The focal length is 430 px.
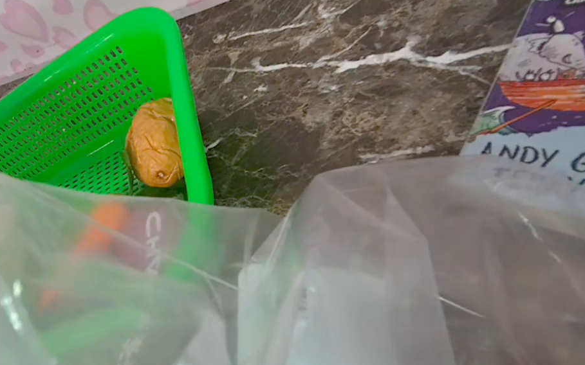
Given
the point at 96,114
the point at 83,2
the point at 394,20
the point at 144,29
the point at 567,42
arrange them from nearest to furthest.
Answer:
the point at 567,42, the point at 144,29, the point at 394,20, the point at 96,114, the point at 83,2

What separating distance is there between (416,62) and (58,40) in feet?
1.602

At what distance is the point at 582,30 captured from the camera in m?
0.310

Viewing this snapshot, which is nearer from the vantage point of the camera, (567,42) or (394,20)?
(567,42)

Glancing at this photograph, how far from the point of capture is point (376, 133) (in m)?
0.351

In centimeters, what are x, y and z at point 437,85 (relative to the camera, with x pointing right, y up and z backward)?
(9.6, 6.4, -35.2)

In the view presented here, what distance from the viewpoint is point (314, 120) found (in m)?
0.374

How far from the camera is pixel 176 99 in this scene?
0.300 metres

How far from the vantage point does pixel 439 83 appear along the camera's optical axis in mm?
353

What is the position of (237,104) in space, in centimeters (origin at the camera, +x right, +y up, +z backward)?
(-5.4, 6.8, -41.1)

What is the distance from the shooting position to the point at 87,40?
0.377m

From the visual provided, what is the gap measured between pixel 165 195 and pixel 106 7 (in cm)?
29.8

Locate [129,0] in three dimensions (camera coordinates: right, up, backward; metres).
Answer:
(-0.207, 0.217, -0.524)

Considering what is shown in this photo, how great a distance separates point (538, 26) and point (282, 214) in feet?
0.631

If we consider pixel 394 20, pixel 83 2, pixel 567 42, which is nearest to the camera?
pixel 567 42

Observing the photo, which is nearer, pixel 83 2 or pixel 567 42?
pixel 567 42

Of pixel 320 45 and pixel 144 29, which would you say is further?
pixel 320 45

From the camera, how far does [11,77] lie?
609 mm

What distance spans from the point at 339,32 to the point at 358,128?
0.315 feet

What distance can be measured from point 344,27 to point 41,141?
1.060 ft

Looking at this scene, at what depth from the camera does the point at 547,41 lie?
316 millimetres

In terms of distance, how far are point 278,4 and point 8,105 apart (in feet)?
0.962

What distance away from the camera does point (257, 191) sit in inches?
14.30
